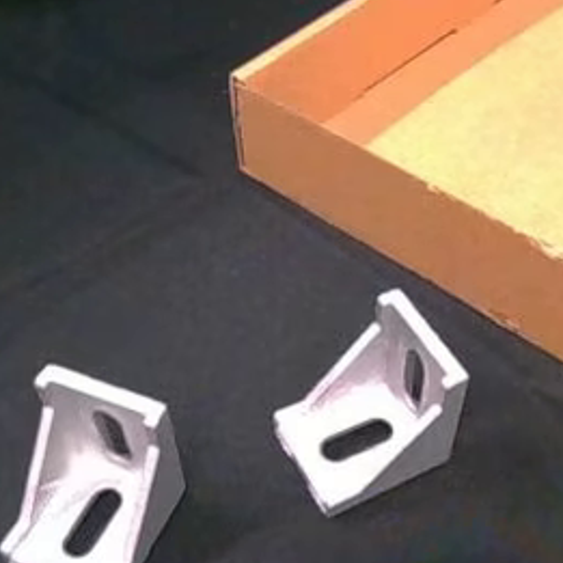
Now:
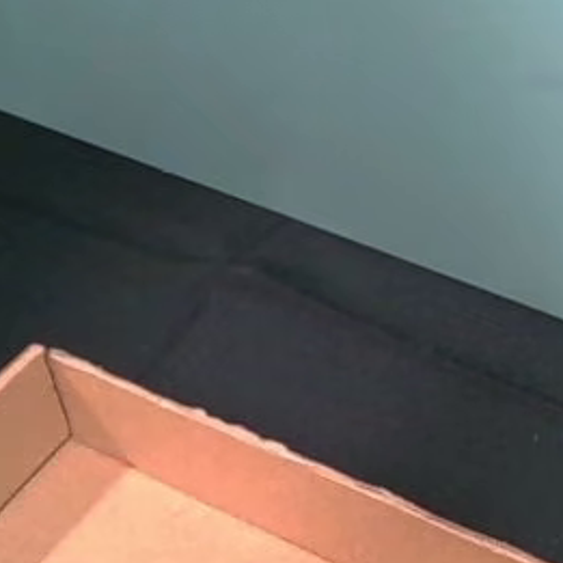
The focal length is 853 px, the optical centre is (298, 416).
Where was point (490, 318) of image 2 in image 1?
out of view
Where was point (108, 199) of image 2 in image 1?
out of view
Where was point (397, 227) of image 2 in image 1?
out of view
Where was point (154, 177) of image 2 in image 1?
out of view
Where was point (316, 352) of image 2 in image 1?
out of view
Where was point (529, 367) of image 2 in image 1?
out of view
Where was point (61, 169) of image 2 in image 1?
out of view
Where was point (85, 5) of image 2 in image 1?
out of view
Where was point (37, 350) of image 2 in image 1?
out of view
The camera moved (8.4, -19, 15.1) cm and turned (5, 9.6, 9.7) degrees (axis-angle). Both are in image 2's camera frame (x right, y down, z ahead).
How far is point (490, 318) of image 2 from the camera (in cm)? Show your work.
Match in image 1: out of view, so can't triangulate
Depth by eye ≈ 32.0 cm
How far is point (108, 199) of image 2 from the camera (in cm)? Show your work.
Match in image 1: out of view, so can't triangulate
Depth by eye ≈ 36.4 cm
